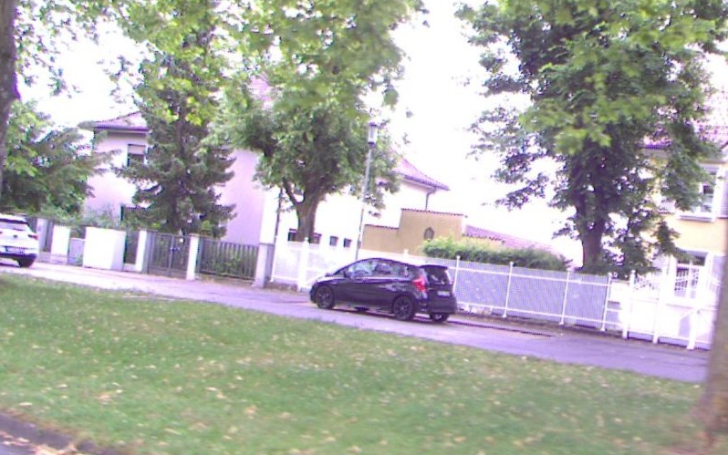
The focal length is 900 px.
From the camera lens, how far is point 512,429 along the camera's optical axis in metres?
7.94

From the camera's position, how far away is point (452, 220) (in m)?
34.3

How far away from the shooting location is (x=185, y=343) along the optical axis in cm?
1272

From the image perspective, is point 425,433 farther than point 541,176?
No

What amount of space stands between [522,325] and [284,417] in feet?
60.6

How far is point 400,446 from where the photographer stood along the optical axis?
7327mm

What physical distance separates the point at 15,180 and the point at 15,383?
3543cm

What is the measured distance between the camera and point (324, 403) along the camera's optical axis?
9015 millimetres

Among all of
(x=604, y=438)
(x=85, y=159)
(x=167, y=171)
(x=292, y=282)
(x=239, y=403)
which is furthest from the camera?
(x=85, y=159)

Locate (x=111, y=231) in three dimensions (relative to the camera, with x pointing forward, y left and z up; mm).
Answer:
(38780, 9588, -249)

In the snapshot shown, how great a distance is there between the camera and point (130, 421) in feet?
25.8

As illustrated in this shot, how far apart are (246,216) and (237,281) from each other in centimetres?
1021

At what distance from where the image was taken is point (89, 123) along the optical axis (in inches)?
1812

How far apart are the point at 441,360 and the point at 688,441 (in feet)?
18.3

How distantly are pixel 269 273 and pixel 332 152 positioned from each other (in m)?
4.80

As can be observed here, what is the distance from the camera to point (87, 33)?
69.8 ft

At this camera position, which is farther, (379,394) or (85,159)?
(85,159)

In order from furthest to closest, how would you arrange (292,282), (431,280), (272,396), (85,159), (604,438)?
(85,159)
(292,282)
(431,280)
(272,396)
(604,438)

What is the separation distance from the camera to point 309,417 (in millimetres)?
8411

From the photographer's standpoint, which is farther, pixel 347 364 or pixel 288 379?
pixel 347 364

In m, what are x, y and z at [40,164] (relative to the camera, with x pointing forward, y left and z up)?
(44.51, 13.82, 2.51)

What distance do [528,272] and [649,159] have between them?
215 inches

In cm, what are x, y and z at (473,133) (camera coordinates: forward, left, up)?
(2778, -334, 275)
